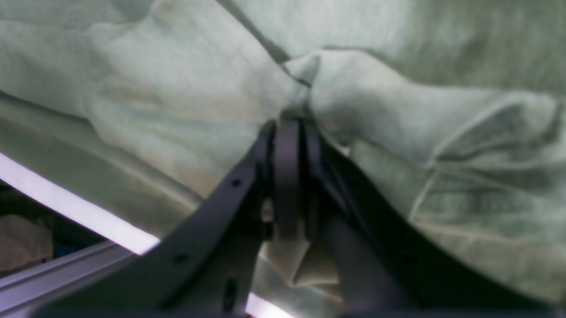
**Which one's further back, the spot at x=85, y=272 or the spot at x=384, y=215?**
Looks like the spot at x=85, y=272.

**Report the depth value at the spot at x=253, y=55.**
123 mm from the camera.

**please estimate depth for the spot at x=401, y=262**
56 mm from the camera.

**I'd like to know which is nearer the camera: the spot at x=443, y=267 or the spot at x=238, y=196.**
The nearer one is the spot at x=443, y=267.

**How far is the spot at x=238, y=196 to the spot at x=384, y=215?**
Around 38 mm, point to point.

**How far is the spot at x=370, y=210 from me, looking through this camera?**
The depth is 71 mm.

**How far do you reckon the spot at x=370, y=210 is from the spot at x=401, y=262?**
My estimate is 17 mm.

